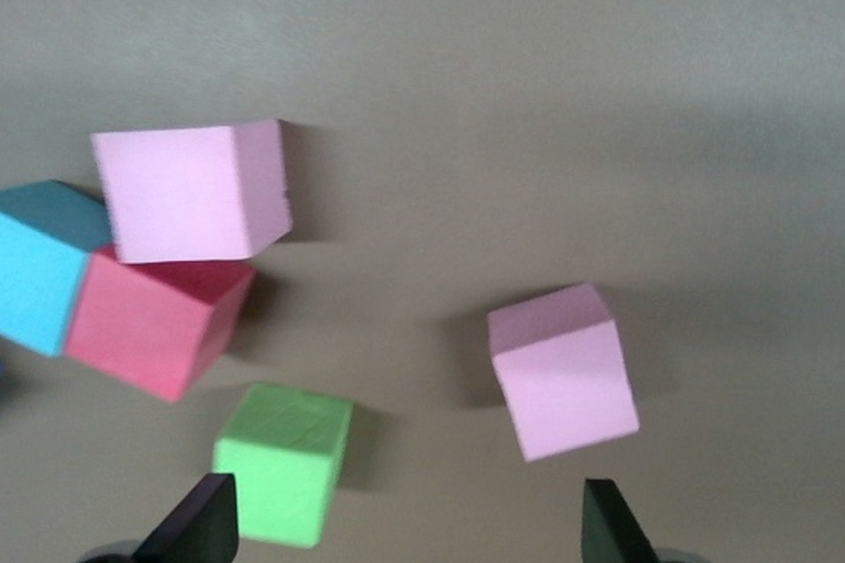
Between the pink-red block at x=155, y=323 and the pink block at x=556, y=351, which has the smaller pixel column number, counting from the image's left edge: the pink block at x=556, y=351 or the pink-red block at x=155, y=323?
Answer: the pink-red block
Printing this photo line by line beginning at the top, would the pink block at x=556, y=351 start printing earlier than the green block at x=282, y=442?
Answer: yes
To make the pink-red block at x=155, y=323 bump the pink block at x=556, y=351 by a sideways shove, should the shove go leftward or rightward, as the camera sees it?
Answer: rightward
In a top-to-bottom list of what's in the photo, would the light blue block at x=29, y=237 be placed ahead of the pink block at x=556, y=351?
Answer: yes
